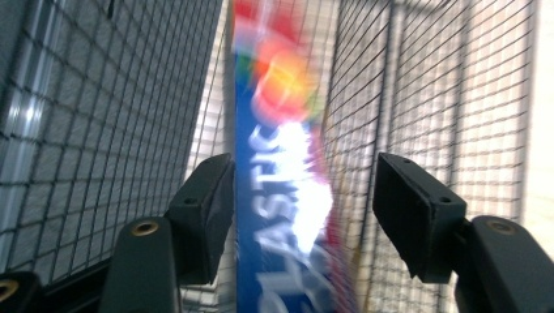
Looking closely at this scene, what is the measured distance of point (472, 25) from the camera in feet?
1.093

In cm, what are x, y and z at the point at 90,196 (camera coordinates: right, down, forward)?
(-8.3, 1.8, 12.5)

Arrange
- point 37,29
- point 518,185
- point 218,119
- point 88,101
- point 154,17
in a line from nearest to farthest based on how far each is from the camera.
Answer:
point 37,29 → point 88,101 → point 154,17 → point 518,185 → point 218,119

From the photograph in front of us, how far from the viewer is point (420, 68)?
0.324 m

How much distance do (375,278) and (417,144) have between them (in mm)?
155

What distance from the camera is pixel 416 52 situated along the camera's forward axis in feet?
1.068

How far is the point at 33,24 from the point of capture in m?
0.079

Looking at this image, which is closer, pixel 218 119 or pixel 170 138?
pixel 170 138

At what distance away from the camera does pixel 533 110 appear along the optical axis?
0.334 metres

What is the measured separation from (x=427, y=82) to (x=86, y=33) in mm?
331

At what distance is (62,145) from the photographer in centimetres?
9.9

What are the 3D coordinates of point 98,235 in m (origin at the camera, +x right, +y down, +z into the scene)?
(-0.088, 0.039, 0.138)

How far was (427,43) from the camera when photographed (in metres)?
0.328

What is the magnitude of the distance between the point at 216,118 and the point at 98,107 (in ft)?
0.616

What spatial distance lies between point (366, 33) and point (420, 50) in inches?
2.60

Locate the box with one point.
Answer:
(281, 196)

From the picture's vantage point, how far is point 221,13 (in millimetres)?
310

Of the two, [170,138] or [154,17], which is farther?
[170,138]
